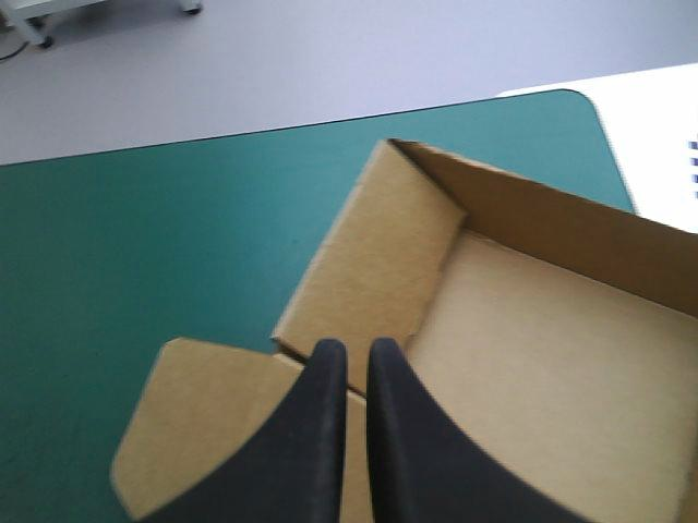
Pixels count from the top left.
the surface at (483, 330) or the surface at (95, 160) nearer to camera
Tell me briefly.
The surface at (483, 330), it seems.
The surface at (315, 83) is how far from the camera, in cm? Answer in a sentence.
It's 103.2 cm away.
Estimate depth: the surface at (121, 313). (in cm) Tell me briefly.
Depth: 50.3 cm.
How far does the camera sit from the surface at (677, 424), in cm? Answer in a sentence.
It's 39.3 cm away.
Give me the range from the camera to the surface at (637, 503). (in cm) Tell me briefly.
Estimated at 37.5 cm.
